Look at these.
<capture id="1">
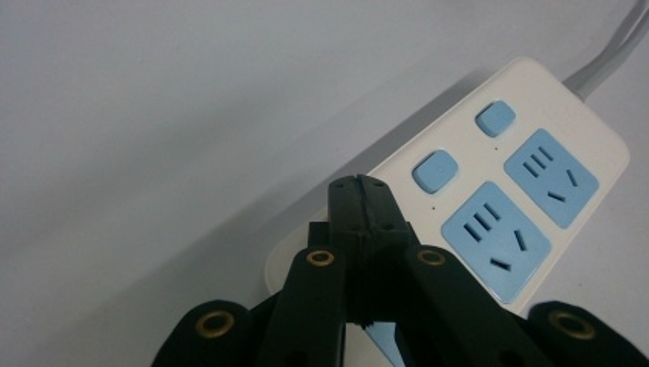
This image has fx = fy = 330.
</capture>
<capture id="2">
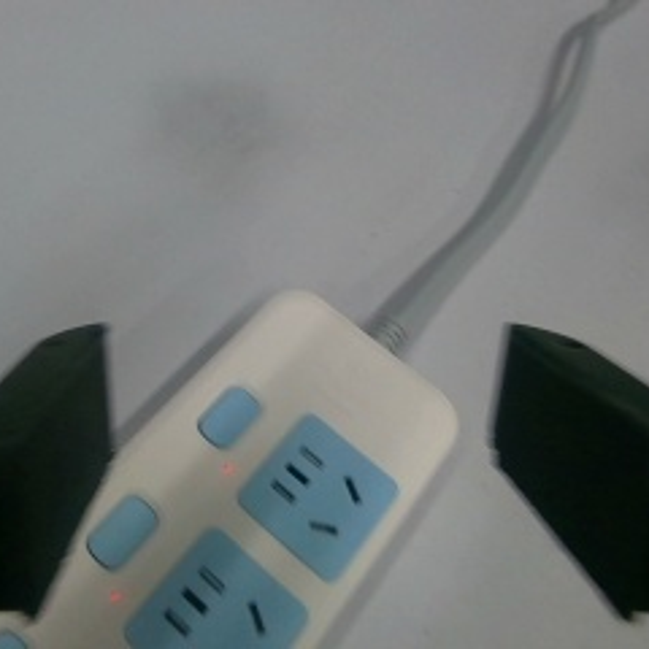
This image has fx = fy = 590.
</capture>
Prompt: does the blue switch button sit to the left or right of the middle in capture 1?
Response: right

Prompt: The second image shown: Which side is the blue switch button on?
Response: left

